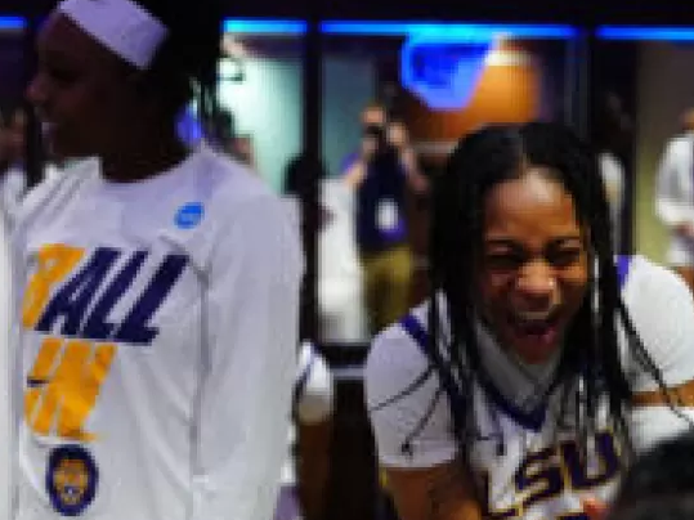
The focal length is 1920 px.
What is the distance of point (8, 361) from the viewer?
1.49m

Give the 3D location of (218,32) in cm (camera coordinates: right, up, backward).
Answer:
(-22, 39, -334)

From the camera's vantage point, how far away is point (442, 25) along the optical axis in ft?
29.1

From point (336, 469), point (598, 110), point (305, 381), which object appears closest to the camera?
point (305, 381)

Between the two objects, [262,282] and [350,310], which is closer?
[262,282]

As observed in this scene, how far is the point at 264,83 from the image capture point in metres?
9.16

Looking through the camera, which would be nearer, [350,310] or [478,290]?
[478,290]

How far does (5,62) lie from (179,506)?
6414 millimetres

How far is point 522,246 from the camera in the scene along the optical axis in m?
2.46

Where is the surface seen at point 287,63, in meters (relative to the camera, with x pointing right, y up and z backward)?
(-0.28, 0.92, -9.00)

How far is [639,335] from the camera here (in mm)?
2571

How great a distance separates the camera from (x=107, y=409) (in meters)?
2.90

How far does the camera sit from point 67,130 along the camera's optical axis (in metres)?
3.08

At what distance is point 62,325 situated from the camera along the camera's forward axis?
116 inches

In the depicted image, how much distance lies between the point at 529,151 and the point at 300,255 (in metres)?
0.58

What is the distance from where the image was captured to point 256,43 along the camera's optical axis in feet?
29.4

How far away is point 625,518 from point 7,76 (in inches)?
311

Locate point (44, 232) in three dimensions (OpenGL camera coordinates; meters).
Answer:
(-0.49, 0.04, -3.11)

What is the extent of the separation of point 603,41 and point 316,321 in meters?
1.88

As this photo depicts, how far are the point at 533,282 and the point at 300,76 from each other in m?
6.56

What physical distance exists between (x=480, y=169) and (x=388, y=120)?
286 inches

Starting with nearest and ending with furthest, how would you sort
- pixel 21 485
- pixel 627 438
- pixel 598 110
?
1. pixel 627 438
2. pixel 21 485
3. pixel 598 110

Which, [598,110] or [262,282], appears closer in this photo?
[262,282]
